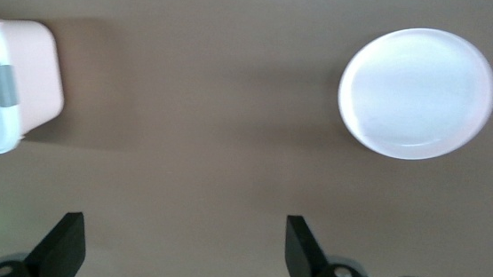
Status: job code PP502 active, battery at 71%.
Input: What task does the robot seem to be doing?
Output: It may be getting ready to move an item on the table, but the exact task isn't clear.
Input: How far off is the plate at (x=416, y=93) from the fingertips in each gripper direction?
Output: 0.301 m to the right, 0.029 m up, 0.316 m forward
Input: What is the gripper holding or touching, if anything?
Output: Nothing
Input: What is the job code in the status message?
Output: PP502
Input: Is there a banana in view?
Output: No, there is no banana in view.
